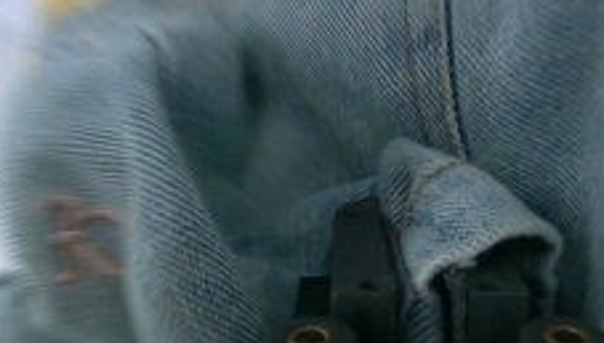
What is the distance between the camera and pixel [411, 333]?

81 millimeters.

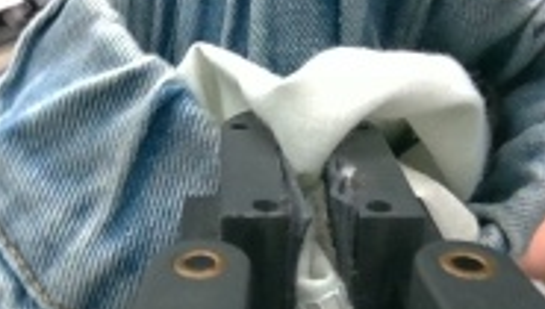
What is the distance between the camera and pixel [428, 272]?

73 millimeters.

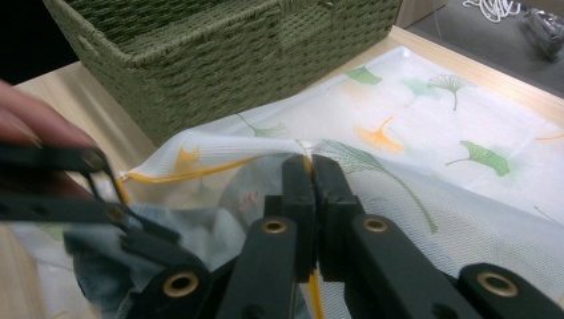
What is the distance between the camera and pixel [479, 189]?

276 millimeters.

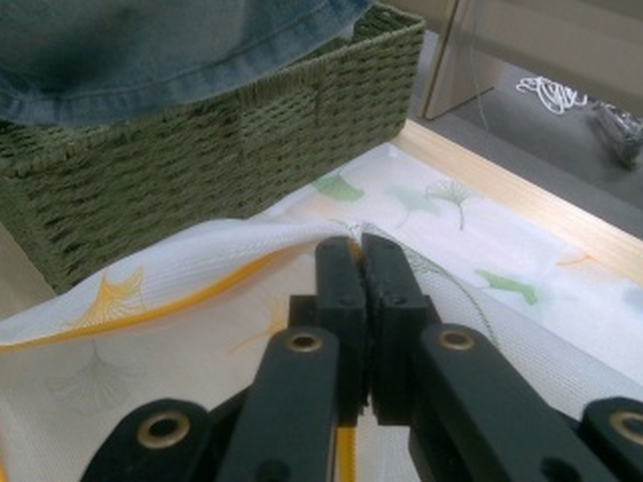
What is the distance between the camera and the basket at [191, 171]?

297 millimeters.

